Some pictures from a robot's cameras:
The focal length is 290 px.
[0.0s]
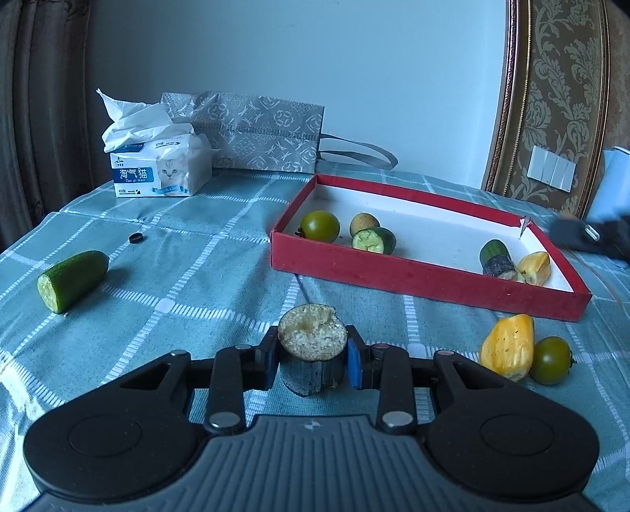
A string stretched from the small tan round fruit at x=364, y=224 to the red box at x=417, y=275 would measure 8.1cm.
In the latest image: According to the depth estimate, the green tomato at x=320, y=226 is 26.0cm from the camera.
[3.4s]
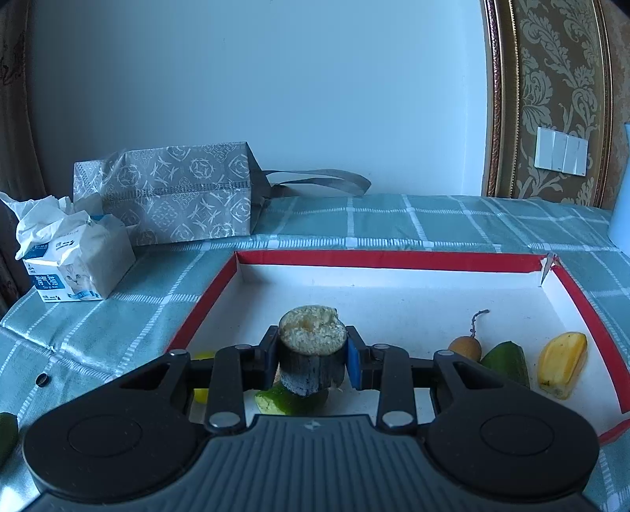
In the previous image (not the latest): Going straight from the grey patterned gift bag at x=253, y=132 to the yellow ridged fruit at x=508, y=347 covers 46.0cm.
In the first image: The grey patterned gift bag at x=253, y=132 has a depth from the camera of 44.9cm.
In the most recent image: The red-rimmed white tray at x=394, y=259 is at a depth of 25.7cm.
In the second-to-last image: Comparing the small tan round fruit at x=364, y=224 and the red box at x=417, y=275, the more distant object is the small tan round fruit.
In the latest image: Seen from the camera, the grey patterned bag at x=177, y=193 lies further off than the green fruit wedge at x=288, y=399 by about 21.5cm.
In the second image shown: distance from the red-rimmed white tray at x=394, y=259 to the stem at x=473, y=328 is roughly 9.3cm
